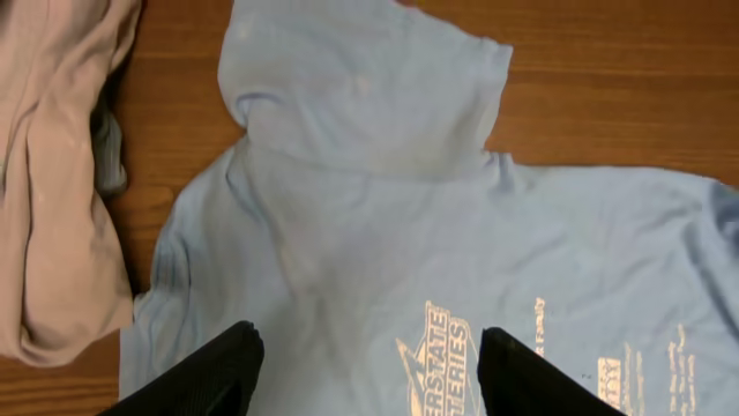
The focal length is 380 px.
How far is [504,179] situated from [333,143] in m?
0.129

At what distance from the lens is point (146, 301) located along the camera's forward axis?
243 mm

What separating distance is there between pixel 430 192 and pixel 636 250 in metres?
0.173

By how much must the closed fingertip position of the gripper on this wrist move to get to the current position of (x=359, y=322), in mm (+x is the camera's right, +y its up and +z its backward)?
(-7, -46, -166)

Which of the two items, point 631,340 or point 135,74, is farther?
point 631,340

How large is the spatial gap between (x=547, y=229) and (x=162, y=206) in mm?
275

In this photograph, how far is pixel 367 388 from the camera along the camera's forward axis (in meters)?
0.261

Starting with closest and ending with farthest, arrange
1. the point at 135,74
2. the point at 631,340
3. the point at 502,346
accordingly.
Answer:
the point at 502,346 < the point at 135,74 < the point at 631,340

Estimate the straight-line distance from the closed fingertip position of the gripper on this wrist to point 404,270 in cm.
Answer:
17.4

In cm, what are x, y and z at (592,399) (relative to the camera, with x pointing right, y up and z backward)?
(3.6, -3.1, -6.0)

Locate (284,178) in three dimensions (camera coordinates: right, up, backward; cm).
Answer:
(-5.9, 2.1, -25.8)

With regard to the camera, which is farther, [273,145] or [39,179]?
[273,145]

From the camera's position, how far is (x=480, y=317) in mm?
273

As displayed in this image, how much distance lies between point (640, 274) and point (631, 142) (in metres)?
0.104

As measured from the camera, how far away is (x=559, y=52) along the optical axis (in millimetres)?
288

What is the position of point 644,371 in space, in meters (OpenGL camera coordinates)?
(0.213, -0.127, -0.289)

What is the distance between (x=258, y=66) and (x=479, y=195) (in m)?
0.182

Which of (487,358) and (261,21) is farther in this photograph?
(261,21)

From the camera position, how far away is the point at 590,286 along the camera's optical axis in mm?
285

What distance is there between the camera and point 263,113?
257 mm

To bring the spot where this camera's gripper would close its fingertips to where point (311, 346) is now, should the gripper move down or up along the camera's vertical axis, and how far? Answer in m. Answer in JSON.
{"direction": "down", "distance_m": 0.060}

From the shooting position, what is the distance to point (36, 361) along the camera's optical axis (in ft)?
0.682

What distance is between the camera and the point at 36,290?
0.201 m

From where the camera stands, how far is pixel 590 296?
0.285m

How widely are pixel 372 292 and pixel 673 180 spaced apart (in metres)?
0.258

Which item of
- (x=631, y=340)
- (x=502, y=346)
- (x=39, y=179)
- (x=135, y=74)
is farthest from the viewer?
(x=631, y=340)

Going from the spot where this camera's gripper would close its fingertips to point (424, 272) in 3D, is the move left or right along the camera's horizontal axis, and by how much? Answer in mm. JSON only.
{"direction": "right", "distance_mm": 39}
